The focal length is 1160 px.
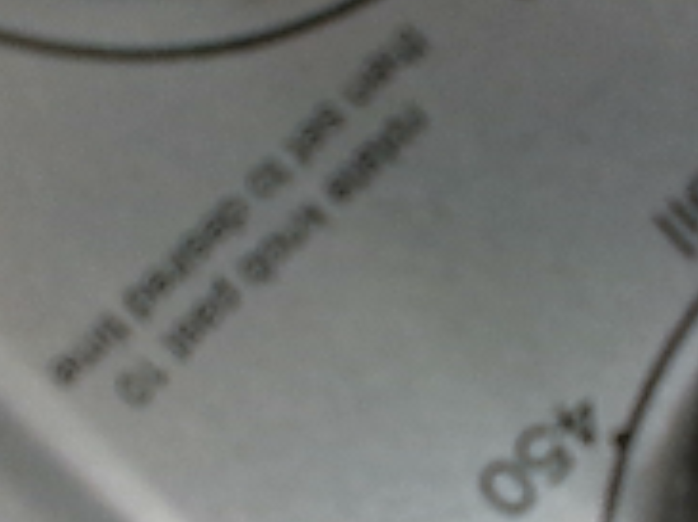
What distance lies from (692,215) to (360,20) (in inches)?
0.65

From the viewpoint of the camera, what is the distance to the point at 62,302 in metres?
0.052

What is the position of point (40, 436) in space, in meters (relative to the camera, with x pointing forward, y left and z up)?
(0.052, 0.014, -0.008)

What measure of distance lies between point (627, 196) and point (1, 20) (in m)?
0.028

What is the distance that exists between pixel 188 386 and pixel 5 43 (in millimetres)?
17

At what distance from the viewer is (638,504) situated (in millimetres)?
52

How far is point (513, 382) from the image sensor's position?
0.168 feet

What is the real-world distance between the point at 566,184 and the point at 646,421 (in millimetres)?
11

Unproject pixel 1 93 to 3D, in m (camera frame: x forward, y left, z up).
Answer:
(0.051, 0.015, 0.007)

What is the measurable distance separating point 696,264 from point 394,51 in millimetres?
16

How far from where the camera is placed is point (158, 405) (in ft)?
0.170

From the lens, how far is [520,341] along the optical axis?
5.1cm

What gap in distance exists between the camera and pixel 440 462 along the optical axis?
5.2 cm

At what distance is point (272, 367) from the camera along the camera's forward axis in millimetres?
52

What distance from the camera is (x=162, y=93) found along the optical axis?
51 millimetres

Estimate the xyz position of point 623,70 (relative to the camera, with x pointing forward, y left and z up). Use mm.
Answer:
(50, -12, 8)

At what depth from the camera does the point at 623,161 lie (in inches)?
1.97
